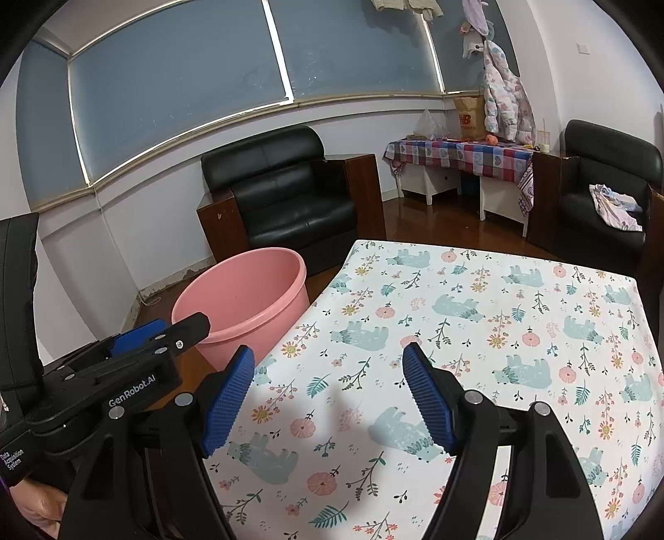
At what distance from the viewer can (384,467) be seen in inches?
6.11

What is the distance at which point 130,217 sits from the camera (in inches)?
53.39

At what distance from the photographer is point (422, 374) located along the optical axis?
9.1cm

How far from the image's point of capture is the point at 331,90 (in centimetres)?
154.5

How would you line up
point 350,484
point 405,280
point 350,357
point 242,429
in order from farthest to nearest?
point 405,280, point 350,357, point 242,429, point 350,484

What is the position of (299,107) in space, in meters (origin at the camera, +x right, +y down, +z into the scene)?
(-0.219, -1.232, 1.498)

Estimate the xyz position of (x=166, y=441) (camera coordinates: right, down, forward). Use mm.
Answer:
(-47, 45, 51)

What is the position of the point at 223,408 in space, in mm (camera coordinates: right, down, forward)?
(-38, 45, 76)

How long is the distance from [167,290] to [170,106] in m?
1.343

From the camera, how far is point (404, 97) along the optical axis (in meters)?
1.753

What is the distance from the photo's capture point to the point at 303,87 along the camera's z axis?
4.798 ft

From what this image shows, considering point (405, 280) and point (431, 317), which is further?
point (405, 280)

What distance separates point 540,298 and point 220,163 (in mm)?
1661

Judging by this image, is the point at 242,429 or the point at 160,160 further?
the point at 160,160

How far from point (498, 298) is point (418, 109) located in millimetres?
2335

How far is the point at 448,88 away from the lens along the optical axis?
5.855 ft

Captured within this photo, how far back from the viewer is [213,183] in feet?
4.509

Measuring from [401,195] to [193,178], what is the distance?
175.3cm

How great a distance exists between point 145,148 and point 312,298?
1515 millimetres

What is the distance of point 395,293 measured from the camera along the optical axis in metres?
0.332

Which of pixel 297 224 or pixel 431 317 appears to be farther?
pixel 297 224

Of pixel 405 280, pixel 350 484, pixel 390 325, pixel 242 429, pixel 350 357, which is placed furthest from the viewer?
pixel 405 280

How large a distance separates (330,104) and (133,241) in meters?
1.760
